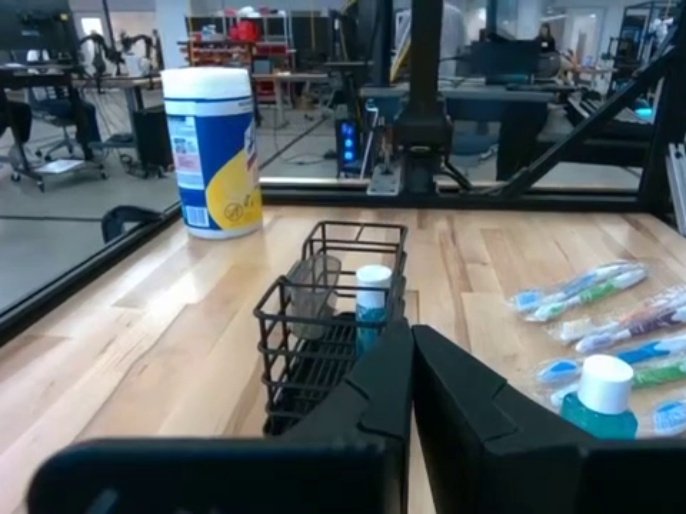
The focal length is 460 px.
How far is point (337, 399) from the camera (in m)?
0.068
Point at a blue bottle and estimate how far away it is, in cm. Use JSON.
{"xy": [595, 407], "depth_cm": 23.9}
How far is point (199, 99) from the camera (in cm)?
56.7
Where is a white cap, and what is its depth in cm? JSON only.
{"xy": [608, 373], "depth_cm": 23.4}
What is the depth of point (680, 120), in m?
0.673
